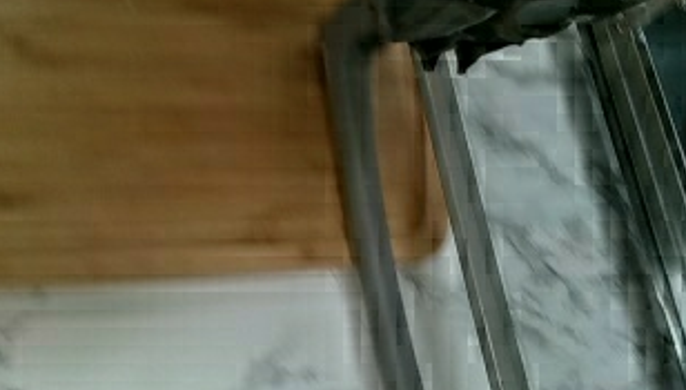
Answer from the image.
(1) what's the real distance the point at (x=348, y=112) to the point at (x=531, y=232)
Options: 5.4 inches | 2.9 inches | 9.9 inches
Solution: 5.4 inches
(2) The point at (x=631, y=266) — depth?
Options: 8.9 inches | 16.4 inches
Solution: 16.4 inches
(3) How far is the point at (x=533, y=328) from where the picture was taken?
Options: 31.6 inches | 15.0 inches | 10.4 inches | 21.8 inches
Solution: 15.0 inches
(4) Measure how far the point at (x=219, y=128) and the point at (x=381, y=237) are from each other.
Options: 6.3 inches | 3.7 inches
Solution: 3.7 inches
